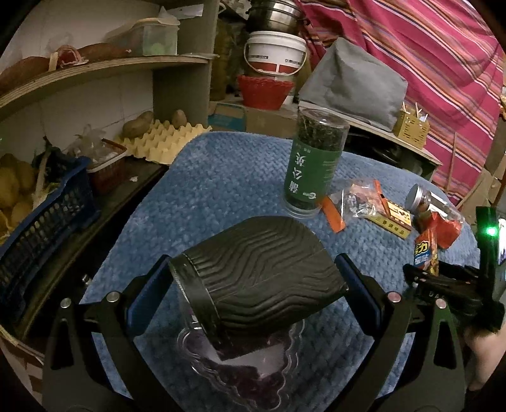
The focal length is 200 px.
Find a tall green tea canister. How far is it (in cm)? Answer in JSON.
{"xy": [313, 162], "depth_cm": 19.9}
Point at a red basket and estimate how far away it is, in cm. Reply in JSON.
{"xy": [264, 92], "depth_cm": 66.7}
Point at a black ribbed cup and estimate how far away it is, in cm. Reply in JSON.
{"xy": [259, 276], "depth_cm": 7.7}
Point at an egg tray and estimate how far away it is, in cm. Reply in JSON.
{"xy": [158, 139], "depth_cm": 56.9}
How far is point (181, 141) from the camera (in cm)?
57.5
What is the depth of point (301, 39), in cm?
68.4
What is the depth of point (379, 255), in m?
0.207
